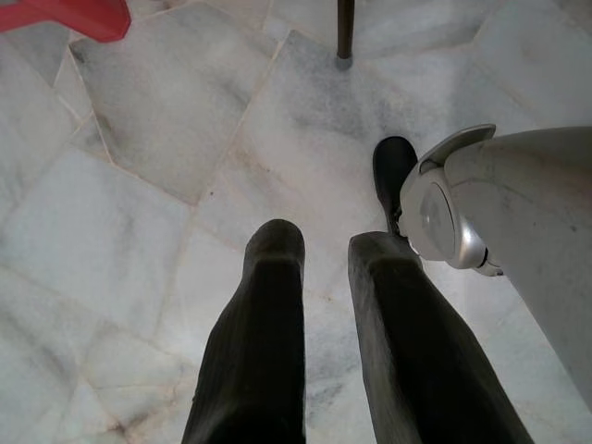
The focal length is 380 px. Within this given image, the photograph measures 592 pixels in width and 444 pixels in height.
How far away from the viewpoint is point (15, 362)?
76.2 cm

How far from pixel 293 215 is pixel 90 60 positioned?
438 mm

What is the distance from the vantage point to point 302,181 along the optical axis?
2.068ft

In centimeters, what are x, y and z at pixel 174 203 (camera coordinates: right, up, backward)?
(-22.6, 3.8, -65.8)

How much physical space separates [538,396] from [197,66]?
811 mm

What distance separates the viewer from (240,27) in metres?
0.595

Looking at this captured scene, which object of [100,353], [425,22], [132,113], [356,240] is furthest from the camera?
[100,353]

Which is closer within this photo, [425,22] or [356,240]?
[356,240]

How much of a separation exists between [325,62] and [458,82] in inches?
8.28

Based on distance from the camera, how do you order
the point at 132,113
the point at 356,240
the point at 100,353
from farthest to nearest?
the point at 100,353, the point at 132,113, the point at 356,240

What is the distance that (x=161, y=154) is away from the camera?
2.114 ft

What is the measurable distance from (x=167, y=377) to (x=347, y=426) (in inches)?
14.15

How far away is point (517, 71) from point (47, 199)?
829 millimetres

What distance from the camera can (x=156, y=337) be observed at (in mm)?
714

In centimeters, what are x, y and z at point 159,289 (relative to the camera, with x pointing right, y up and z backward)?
(-26.5, -12.0, -69.3)

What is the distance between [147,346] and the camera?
720 millimetres

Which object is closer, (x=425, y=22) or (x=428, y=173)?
(x=428, y=173)

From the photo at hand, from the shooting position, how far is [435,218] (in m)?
0.292

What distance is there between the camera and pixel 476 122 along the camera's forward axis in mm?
588

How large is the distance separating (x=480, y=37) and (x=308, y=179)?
34.0cm

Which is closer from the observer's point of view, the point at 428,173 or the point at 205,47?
the point at 428,173

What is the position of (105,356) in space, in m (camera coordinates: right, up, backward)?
(-0.389, -0.261, -0.736)

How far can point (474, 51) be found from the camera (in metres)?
0.568
